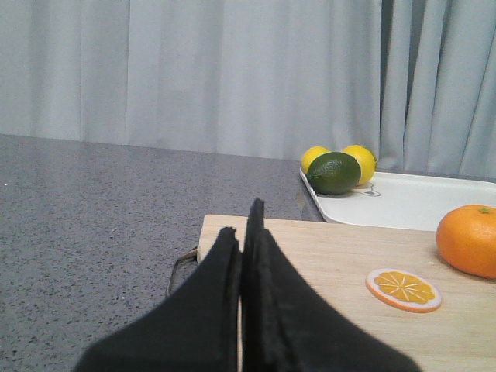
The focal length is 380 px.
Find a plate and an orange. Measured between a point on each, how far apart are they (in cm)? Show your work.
Plate: at (395, 201), depth ≈ 58.8 cm
Orange: at (466, 234), depth ≈ 34.4 cm
Offset across the image ≈ 3.2 cm
Depth offset = 58.8 − 34.4 = 24.4 cm
Distance = √(offset across the image² + depth offset²) = √(3.2² + 24.4²) = 24.6 cm
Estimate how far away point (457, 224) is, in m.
0.35
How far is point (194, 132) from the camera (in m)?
0.78
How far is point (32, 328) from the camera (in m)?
0.25
